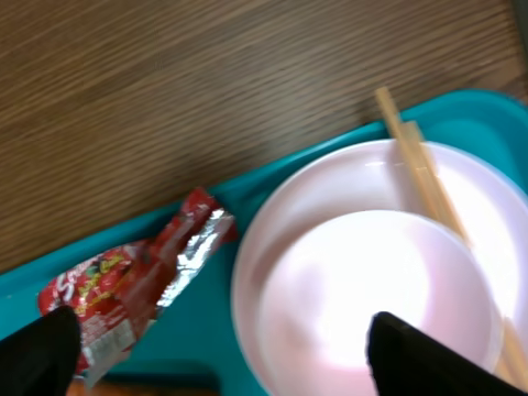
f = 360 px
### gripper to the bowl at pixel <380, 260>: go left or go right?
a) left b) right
b)

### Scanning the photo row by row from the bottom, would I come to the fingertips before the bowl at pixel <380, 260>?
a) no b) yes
b)

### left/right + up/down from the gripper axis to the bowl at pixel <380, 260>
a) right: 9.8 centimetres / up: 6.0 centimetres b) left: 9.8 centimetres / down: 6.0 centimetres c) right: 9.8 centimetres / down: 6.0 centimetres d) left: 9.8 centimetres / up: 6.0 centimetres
c)

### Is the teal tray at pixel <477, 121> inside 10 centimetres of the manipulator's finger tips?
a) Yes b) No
b)

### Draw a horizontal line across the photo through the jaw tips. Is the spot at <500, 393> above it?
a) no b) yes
a)

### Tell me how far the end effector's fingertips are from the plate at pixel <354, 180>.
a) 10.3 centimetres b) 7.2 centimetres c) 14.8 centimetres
c)

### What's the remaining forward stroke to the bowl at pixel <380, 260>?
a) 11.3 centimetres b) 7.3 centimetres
a)

